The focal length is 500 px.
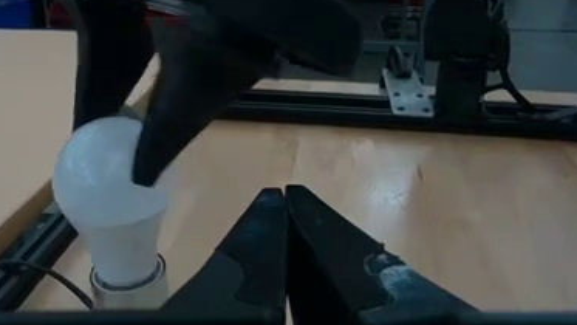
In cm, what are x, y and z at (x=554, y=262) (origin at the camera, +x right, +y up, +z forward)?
(20.8, -7.7, 41.8)

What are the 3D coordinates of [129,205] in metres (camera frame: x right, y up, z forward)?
(-0.082, -0.022, 0.253)

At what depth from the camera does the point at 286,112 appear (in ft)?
2.12

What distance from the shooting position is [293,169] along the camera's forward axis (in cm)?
54.0

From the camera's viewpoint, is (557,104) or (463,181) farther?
(557,104)

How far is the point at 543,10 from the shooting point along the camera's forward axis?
4.99 m

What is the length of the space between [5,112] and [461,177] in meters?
0.58

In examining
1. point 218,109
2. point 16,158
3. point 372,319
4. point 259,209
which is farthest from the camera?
point 16,158

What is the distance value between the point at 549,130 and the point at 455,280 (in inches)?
12.54

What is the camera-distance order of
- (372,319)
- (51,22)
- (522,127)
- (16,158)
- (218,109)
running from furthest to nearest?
(51,22)
(522,127)
(16,158)
(218,109)
(372,319)

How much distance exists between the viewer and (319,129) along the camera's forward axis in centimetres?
63.5

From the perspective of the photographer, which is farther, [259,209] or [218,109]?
[218,109]

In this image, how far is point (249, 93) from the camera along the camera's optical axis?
0.70 m

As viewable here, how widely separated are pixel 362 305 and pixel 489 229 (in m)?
0.43

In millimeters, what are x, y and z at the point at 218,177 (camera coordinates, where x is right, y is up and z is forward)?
(-74, -15, 520)

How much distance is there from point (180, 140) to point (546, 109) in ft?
1.84

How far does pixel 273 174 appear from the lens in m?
0.53

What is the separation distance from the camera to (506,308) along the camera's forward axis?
0.37m

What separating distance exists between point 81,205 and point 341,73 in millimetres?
143

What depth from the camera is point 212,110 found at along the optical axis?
0.24 meters

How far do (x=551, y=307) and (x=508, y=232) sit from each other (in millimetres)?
89

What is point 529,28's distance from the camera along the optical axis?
433.6cm

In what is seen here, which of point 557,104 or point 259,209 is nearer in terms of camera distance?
point 259,209
